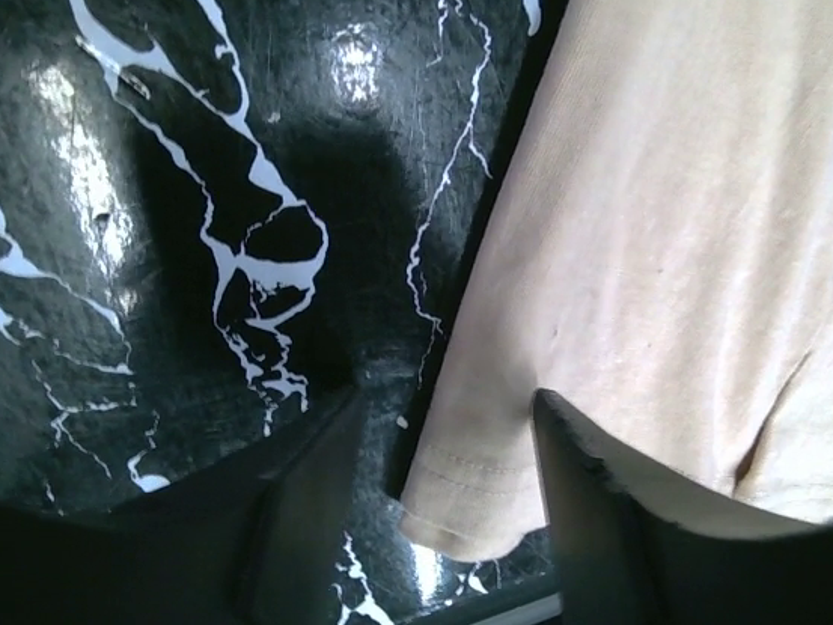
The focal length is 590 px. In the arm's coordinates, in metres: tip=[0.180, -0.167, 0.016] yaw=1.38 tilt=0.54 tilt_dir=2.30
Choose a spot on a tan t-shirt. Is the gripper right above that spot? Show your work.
Tan t-shirt: at (690, 232)
Going straight down, the gripper lands at: (434, 391)
Error right in the image ≈ 0.073 m
Error up in the image ≈ 0.038 m
Image right, in the arm's axes = (cos(yaw), sin(yaw)) = (cos(1.38), sin(1.38)) = (0.190, 0.982)
Image up, in the arm's axes = (-sin(yaw), cos(yaw)) = (-0.982, 0.190)
Move = error right × image right + error up × image up = 0.073 × (0.190, 0.982) + 0.038 × (-0.982, 0.190) = (-0.023, 0.079) m
Goal = tip + move = (0.180, -0.167) + (-0.023, 0.079) = (0.157, -0.088) m
Distance to move = √((-0.023)² + 0.079²) = 0.082 m
Lined up (within 0.02 m)? 0.082 ≥ 0.02, so no
